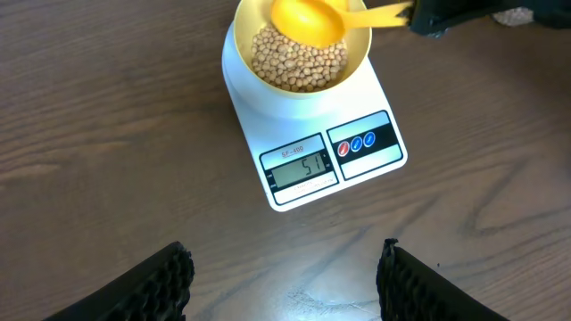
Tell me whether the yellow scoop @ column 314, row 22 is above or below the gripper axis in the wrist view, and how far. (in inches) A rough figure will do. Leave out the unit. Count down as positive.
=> -3
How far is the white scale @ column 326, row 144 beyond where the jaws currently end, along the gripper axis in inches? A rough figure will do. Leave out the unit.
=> 8
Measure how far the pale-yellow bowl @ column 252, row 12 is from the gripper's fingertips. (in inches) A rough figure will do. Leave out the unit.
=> 9
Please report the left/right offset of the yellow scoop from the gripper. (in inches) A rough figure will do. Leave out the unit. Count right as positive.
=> 1
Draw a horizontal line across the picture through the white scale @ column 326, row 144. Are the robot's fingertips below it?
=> yes
